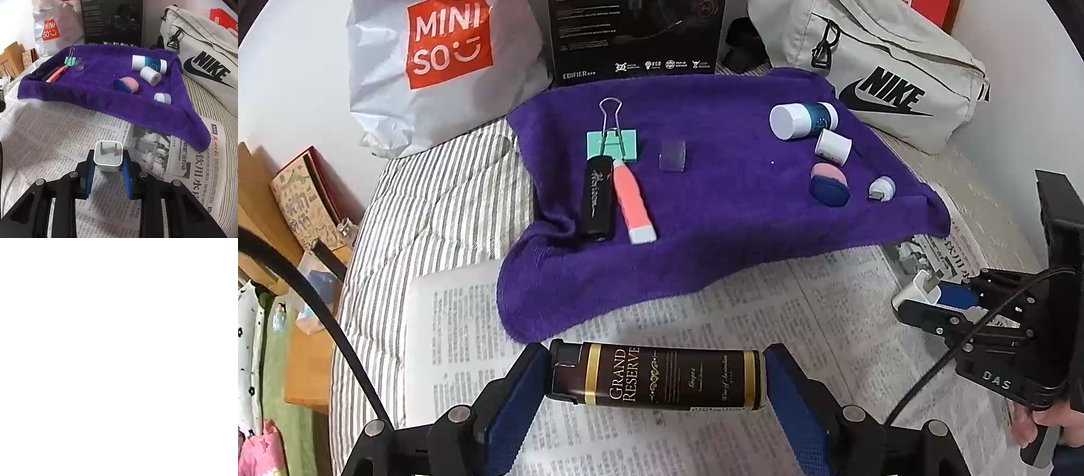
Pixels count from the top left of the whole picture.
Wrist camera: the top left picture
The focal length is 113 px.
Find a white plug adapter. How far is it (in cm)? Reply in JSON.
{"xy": [108, 155], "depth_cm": 10.4}
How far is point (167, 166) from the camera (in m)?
0.118
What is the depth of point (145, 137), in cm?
14.3
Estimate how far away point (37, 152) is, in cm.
13.7
